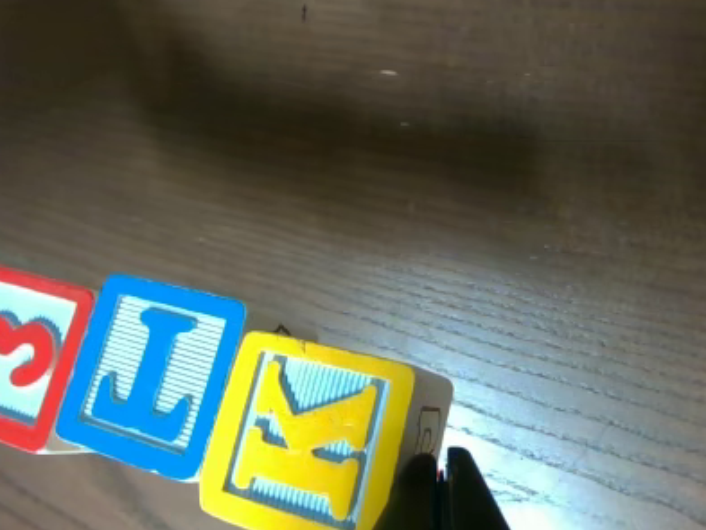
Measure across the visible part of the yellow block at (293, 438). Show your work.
Actual span ~ 2.8 cm
Edge pixels: (218, 417), (394, 468)
Span in the image = sqrt((394 - 218)**2 + (468 - 417)**2) = 183 px
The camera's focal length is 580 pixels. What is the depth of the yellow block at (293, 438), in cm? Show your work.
Distance = focal length * actual span / span in the image = 580 * 2.8 / 183 = 8.9 cm
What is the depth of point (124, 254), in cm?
22.5
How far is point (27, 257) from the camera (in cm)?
23.9
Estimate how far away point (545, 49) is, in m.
0.17
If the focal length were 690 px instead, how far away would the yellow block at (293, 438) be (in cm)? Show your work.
Distance = focal length * actual span / span in the image = 690 * 2.8 / 183 = 10.6 cm
